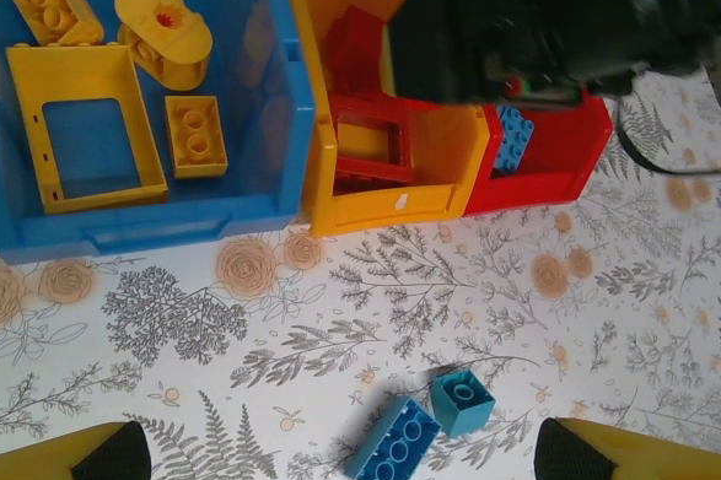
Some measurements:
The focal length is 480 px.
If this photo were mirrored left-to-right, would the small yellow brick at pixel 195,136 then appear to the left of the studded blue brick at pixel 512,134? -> no
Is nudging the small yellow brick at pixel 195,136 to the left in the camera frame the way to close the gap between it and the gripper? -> no
